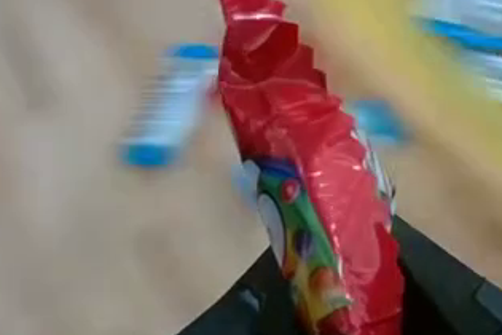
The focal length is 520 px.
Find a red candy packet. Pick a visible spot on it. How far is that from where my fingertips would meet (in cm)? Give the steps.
Where the fingertips would meet: at (353, 242), depth: about 10.9 cm
Red candy packet: at (306, 174), depth: about 7.4 cm
Forward = object depth - fingertip depth = 7.4 - 10.9 = -3.5 cm
Right of the fingertips: about -1.0 cm
Down from the fingertips: about -1.5 cm
Distance = sqrt(forward^2 + right^2 + down^2) = sqrt((-3.5)^2 + (-1.0)^2 + (-1.5)^2) = 3.9 cm
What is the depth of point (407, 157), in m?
0.309
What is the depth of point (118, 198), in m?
0.323
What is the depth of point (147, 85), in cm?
36.3
